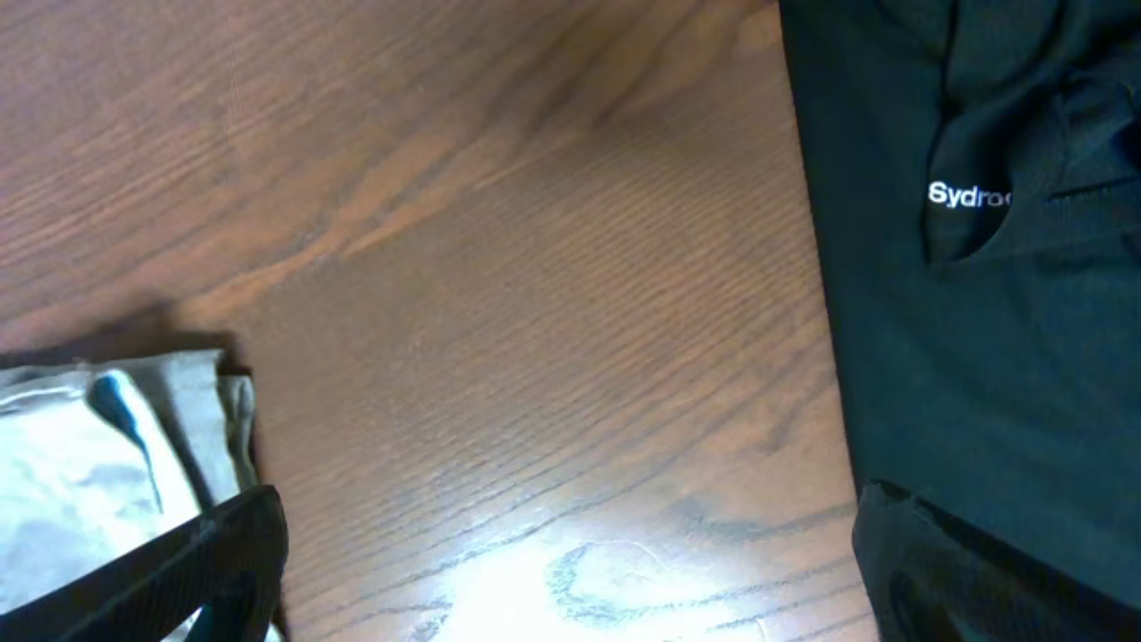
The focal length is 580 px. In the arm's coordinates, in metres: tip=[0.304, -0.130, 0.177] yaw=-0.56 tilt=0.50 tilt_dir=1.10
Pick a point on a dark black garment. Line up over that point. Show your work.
Dark black garment: at (968, 97)
Spot straight below the gripper: (587, 418)
Gap right in the picture ≈ 0.173 m
Gap up in the picture ≈ 0.146 m
Picture right, in the arm's axes = (cos(yaw), sin(yaw)) = (cos(-0.56), sin(-0.56)) = (0.847, -0.531)
Picture up, in the arm's axes = (-sin(yaw), cos(yaw)) = (0.531, 0.847)
Move = gap right × picture right + gap up × picture up = 0.173 × (0.847, -0.531) + 0.146 × (0.531, 0.847) = (0.224, 0.032) m
Goal = tip + move = (0.304, -0.130) + (0.224, 0.032) = (0.528, -0.098) m
Length of the move = √(0.224² + 0.032²) = 0.226 m
Lined up already (within 0.02 m)? 0.226 ≥ 0.02, so no
